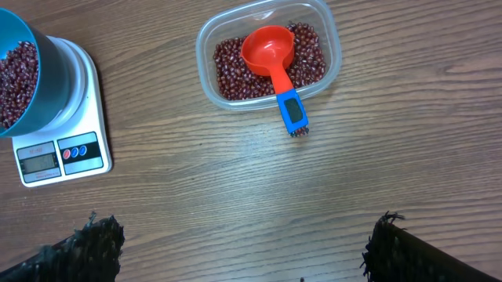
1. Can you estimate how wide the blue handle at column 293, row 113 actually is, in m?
0.023
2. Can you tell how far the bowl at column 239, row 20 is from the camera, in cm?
30.3
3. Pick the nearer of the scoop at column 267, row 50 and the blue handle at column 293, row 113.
blue handle
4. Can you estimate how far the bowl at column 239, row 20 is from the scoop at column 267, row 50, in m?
0.052
